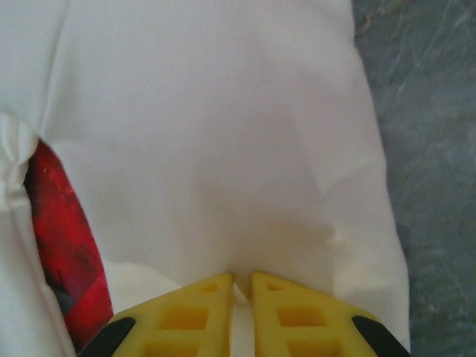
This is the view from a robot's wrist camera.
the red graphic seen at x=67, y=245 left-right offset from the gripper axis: 6.8 cm to the left
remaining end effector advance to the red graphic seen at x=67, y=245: 2.1 cm
